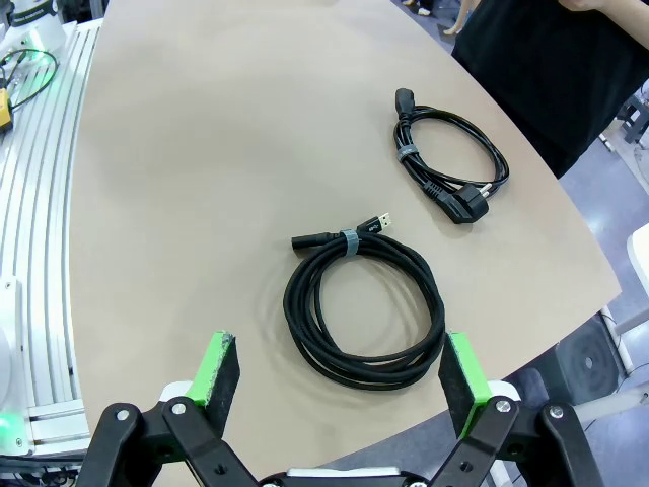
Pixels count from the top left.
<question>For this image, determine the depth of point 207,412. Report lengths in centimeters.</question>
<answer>Roughly 9.0 centimetres from the viewpoint.</answer>
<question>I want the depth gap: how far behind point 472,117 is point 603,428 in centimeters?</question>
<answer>by 65.5 centimetres</answer>
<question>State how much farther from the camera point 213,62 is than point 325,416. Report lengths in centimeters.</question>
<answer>I'd say 19.2 centimetres.</answer>
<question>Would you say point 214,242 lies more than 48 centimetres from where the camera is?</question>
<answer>No.</answer>
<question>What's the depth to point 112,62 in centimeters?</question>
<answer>Close to 42.7 centimetres.</answer>
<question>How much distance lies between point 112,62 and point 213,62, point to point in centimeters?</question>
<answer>~16.2 centimetres</answer>
